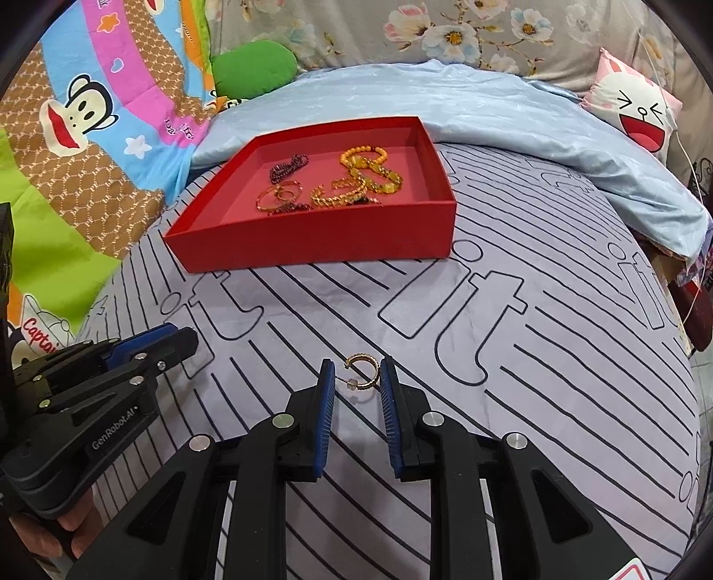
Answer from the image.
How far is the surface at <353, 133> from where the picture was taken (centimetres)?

~33.4 cm.

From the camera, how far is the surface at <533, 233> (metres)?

~0.210 m.

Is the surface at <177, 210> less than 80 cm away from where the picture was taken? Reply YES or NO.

YES.

